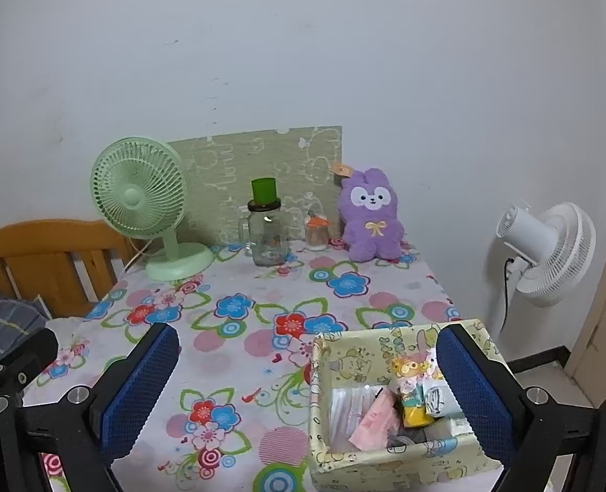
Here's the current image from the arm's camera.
distance camera to the point at column 269, row 453 (millimetres) ... 296
the point at column 278, row 151 distance from viewpoint (millimetres) ... 744
deeper object, the point at column 128, row 318 vs the point at column 176, row 45 ... point at column 176, row 45
the point at column 230, row 2 depth estimate (millimetres) ... 585
